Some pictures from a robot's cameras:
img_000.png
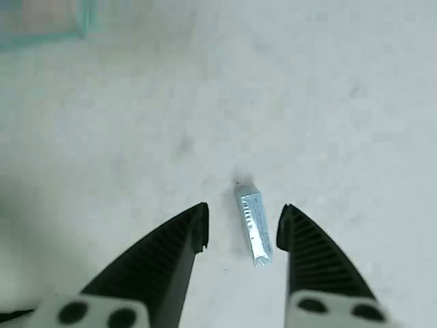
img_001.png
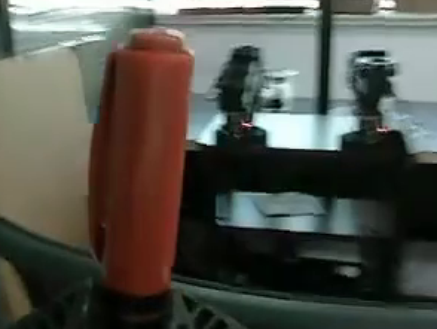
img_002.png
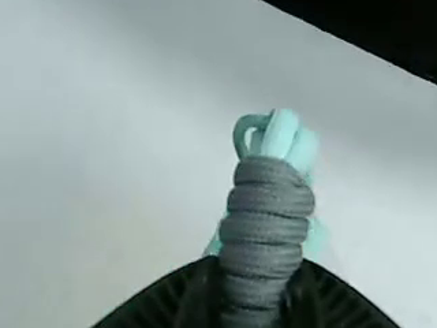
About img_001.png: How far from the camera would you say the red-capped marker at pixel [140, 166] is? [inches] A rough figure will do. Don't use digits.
Four inches
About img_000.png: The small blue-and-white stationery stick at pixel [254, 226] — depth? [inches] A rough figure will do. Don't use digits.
Nine inches
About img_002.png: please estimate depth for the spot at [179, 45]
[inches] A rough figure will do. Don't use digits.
Nineteen inches
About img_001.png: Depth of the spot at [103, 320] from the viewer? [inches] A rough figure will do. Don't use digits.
Five inches
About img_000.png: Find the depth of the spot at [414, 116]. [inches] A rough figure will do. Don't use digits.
Ten inches
